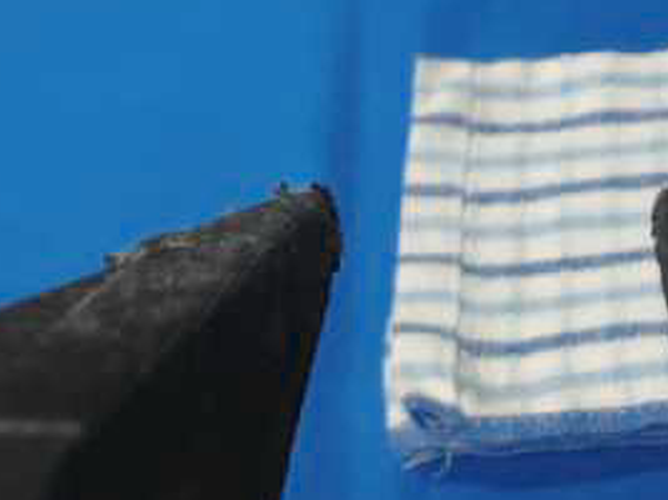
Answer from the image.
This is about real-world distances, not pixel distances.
Point (178, 301) to point (228, 53), how far? approx 42.7 centimetres
I'm trying to figure out if point (316, 281) or point (436, 251) is closer to the camera. Which? Point (316, 281) is closer.
How far back from the lens is point (166, 248)? 13.2 centimetres.
How far away from the viewer does point (261, 71) sit? Roughly 52.6 centimetres from the viewpoint.
How far does point (281, 228) lie from the point of view of this shot? Roughly 13.7 centimetres.
Judging from the image, how far is point (166, 248) from point (281, 228)? roughly 1.1 centimetres
Need depth of point (178, 301) from the camera. It's about 11.7 centimetres away.
